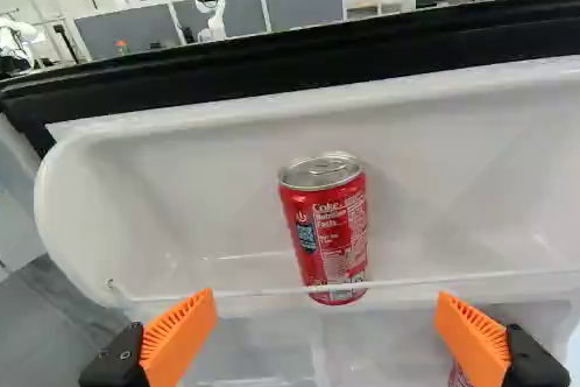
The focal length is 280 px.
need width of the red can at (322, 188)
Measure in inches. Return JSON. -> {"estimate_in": 2}
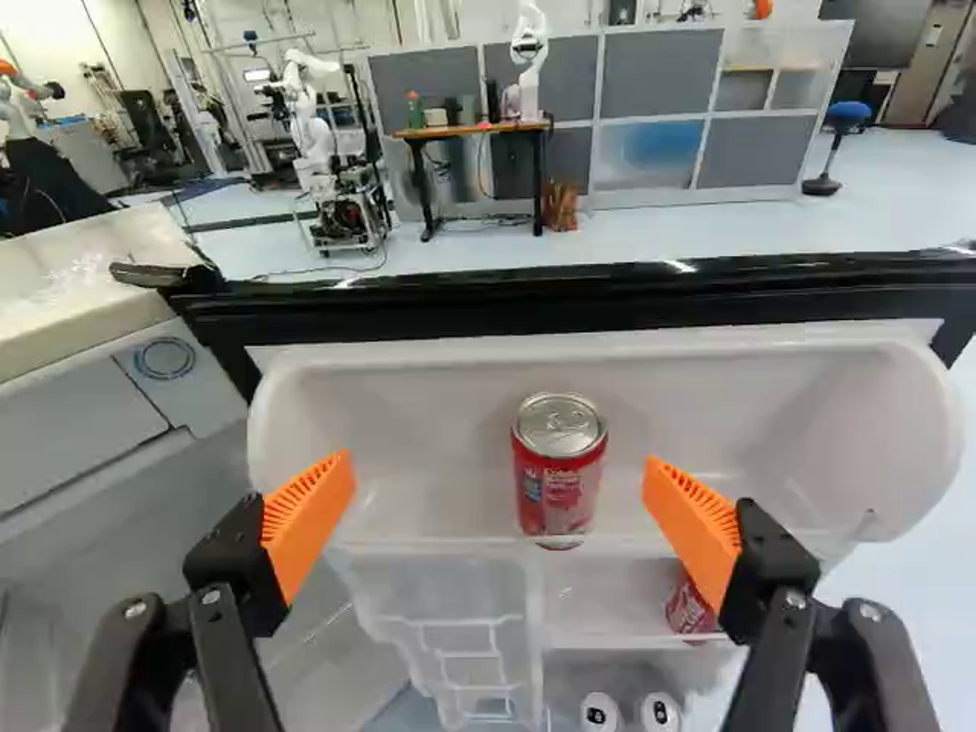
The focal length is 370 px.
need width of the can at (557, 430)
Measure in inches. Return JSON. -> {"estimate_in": 2}
